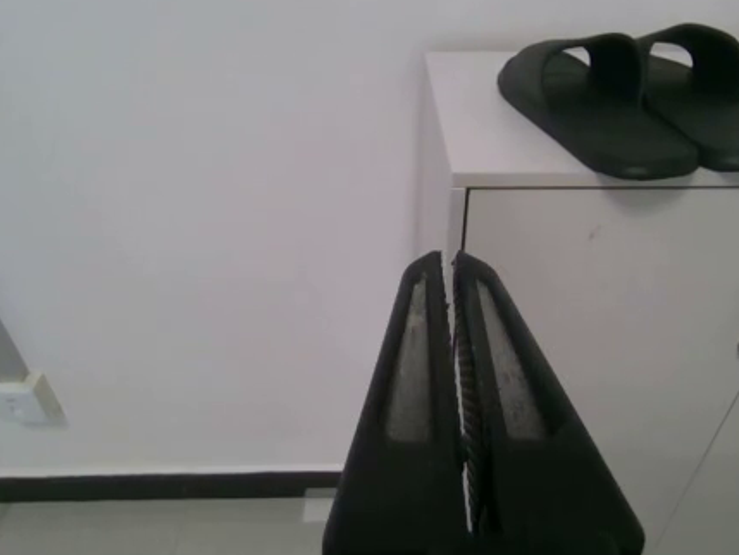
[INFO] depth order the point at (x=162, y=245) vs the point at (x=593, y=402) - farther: point at (x=162, y=245)
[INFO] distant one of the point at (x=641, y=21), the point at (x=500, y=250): point at (x=641, y=21)
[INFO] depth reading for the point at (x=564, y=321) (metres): 0.440
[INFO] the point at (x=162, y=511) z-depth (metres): 1.051
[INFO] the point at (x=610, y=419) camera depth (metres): 0.518
